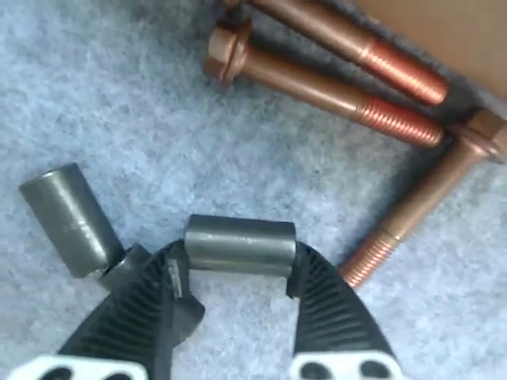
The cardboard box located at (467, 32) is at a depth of 2.8 in.
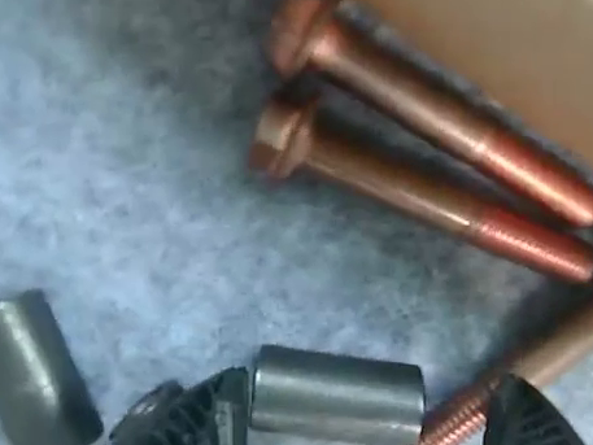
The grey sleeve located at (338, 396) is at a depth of 4.3 in.
